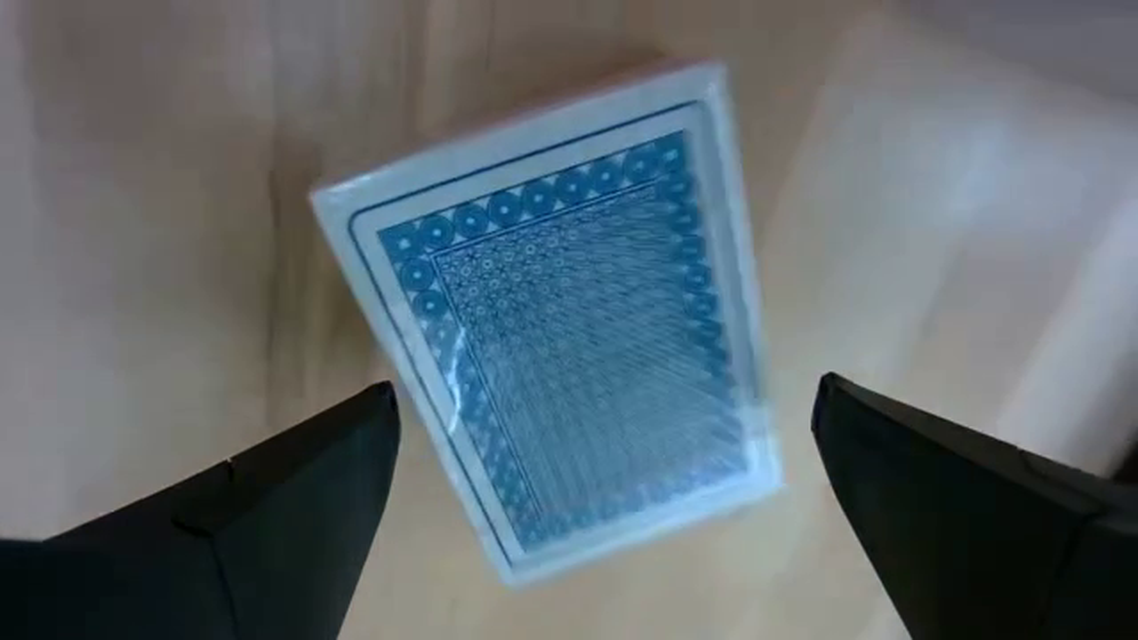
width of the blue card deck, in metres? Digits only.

0.065

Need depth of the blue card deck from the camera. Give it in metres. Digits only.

0.101

